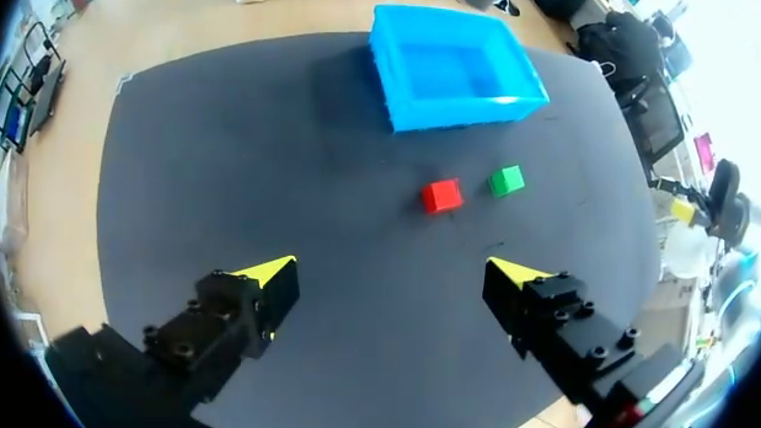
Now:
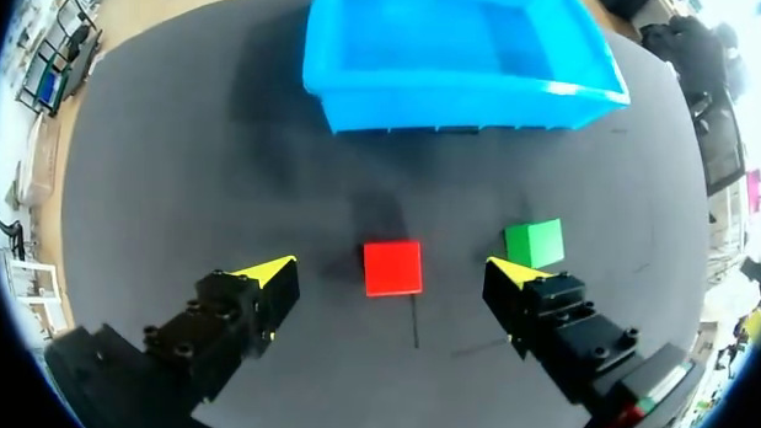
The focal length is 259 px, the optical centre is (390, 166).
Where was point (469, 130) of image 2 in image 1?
[456, 127]
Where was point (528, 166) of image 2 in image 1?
[494, 143]
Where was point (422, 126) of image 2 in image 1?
[437, 126]
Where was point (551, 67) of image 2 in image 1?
[501, 84]
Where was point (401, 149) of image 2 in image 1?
[428, 140]
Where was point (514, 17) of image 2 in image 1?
[476, 54]
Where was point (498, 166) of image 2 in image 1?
[478, 145]
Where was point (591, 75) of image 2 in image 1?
[526, 89]
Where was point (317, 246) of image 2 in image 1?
[396, 197]
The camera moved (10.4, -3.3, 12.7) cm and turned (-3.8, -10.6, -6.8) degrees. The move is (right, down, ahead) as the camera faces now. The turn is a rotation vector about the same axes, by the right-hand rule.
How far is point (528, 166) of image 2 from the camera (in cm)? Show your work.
Same point in image 1: (494, 143)
Lens distortion: too large to triangulate
Depth ≈ 18.2 cm
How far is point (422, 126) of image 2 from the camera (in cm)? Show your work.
Same point in image 1: (437, 126)
Lens distortion: small
Without the rotation = (437, 126) rotated by (3.8, 10.6, 6.8) degrees = (496, 115)
Shift in x = 496 - 422 = 74 px
Pixels from centre = 496 - 390 = 106 px
Depth = (focal length × move right - pixels from centre × move ahead) / shift = (259 × 10.4 - 106 × 12.7) / 74 = (2693.6 - 1346.2) / 74 = 1347.4 / 74 = 18.2 cm
